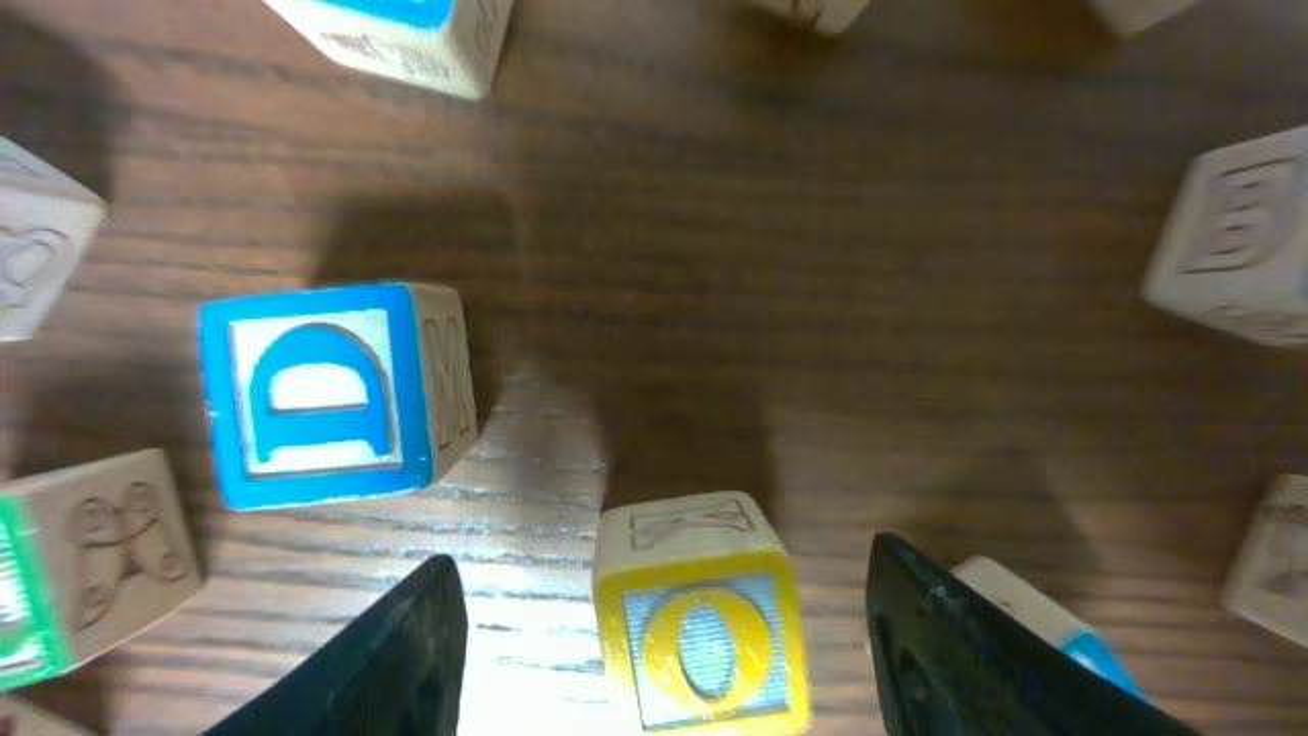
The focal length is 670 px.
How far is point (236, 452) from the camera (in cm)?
9.3
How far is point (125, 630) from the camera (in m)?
0.106
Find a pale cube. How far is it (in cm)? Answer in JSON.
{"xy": [52, 211], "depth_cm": 10.8}
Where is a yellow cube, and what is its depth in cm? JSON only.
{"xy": [697, 602], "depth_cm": 9.7}
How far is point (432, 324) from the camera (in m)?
0.103
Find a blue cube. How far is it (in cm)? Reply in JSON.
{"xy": [338, 379], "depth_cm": 9.3}
